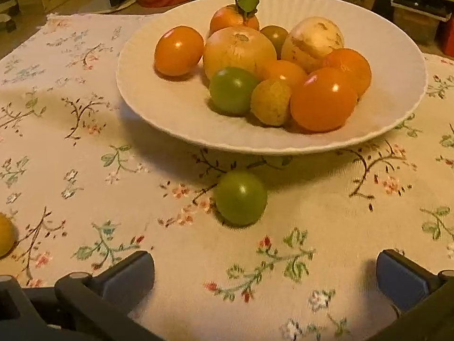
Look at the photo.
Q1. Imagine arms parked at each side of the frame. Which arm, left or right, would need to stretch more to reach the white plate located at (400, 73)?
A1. left

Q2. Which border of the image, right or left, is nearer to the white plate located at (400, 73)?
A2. right

